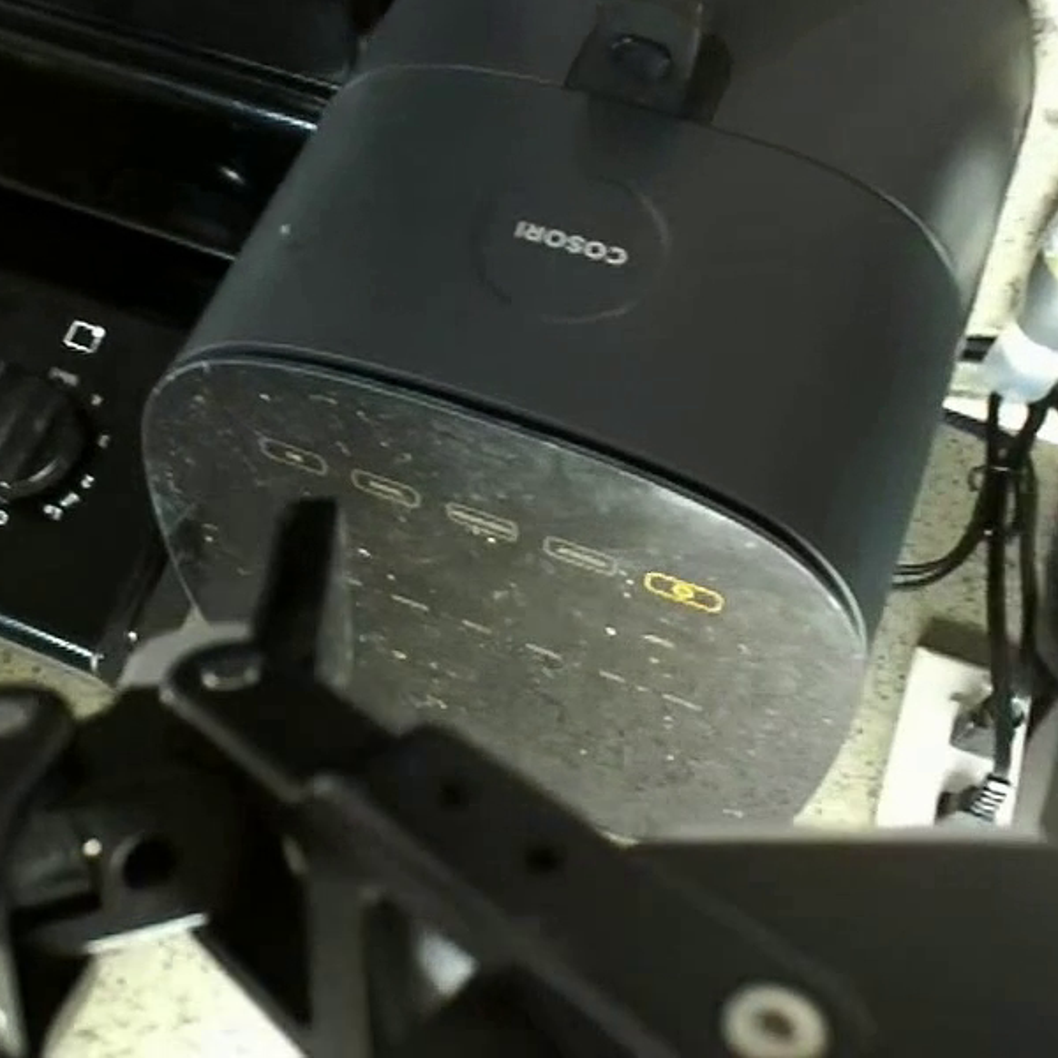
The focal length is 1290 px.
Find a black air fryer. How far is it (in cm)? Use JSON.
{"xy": [584, 328], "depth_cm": 37.2}
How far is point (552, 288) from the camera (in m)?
0.382
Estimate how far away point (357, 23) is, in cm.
58.8
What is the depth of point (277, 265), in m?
0.410
